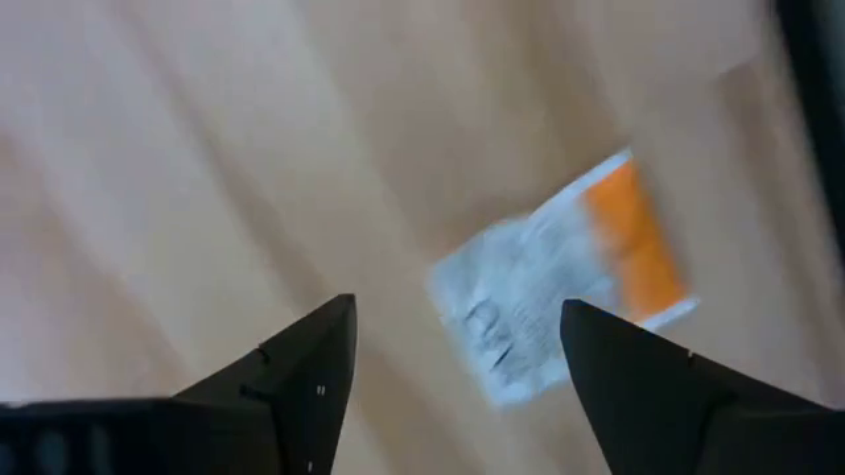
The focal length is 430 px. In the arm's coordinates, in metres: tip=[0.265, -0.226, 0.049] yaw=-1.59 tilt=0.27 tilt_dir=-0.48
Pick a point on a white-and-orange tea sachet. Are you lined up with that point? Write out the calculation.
White-and-orange tea sachet: pixel (561, 279)
Going straight down, the gripper lands at: (441, 284)
Offset right in the picture ≈ 0.044 m
Offset up in the picture ≈ 0.002 m
Picture right, in the arm's axes = (cos(yaw), sin(yaw)) = (cos(-1.59), sin(-1.59)) = (-0.019, -1.000)
Picture up, in the arm's axes = (-sin(yaw), cos(yaw)) = (1.000, -0.019)
Move = offset right * picture right + offset up * picture up = 0.044 * (-0.019, -1.000) + 0.002 * (1.000, -0.019) = (0.001, -0.044) m
Goal = tip + move = (0.265, -0.226) + (0.001, -0.044) = (0.266, -0.270) m
Distance to move = sqrt(0.001^2 + (-0.044)^2) = 0.044 m
Lined up (within 0.02 m)? 0.044 >= 0.02, so no
